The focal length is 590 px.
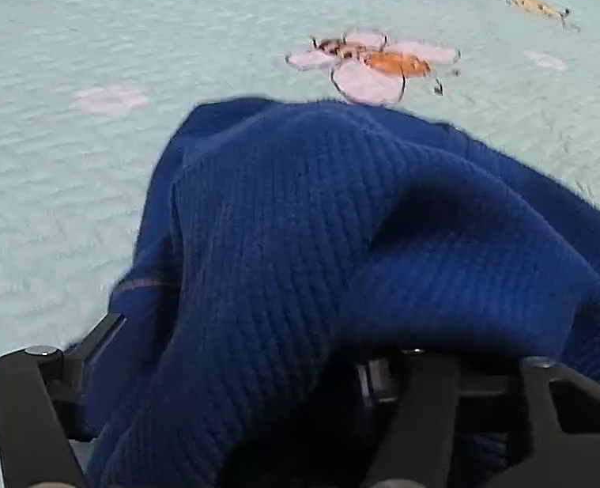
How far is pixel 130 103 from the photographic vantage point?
394 mm

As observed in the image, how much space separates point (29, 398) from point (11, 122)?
321mm

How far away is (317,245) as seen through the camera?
0.370ft

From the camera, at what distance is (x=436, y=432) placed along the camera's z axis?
0.265 ft

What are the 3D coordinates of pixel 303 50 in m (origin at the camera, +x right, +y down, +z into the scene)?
(0.006, -0.174, 0.512)

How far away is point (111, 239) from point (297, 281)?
0.657 feet

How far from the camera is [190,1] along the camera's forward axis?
0.568 metres

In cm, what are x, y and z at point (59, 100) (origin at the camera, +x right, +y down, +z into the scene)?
(-16.7, -9.9, 37.9)

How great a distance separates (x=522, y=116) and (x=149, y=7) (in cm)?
37.3

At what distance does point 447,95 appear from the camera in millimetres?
489

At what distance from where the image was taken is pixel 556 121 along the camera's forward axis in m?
0.490

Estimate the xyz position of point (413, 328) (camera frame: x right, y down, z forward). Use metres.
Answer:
(0.022, 0.016, 0.111)

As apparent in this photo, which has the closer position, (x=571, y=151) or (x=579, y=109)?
(x=571, y=151)

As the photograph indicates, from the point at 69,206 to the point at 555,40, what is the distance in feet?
2.160

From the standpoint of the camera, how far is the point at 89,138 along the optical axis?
35.2 centimetres

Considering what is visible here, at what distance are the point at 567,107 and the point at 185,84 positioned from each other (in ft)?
1.193

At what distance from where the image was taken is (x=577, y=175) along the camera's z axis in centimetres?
41.7

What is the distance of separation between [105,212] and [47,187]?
0.039m

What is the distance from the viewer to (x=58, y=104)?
37.6 cm
